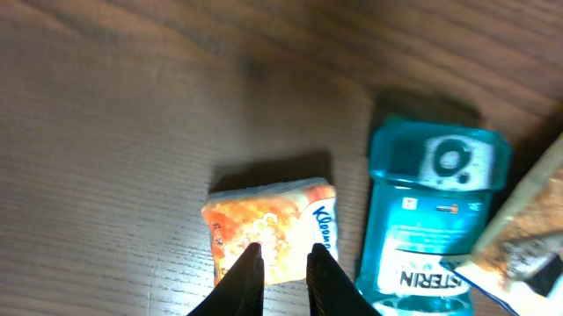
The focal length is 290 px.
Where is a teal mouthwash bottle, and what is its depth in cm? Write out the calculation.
Pixel: (435, 219)
Edge pixels: (369, 213), (484, 229)
Size in the image = √((484 − 369)² + (229 − 213)²) = 116 px
True size ≈ 6.3 cm
Distance from the camera = focal length × true size ÷ size in the image = 290 × 6.3 ÷ 116 = 15.8 cm
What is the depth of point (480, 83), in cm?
17.9
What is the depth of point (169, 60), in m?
0.157
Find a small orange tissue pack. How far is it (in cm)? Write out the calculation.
Pixel: (268, 225)
Edge pixels: (211, 244), (336, 223)
Size in the image = √((336 − 211)² + (244 − 223)²) = 127 px
True size ≈ 6.7 cm
Distance from the camera = focal length × true size ÷ size in the image = 290 × 6.7 ÷ 127 = 15.3 cm
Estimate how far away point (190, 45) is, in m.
0.157
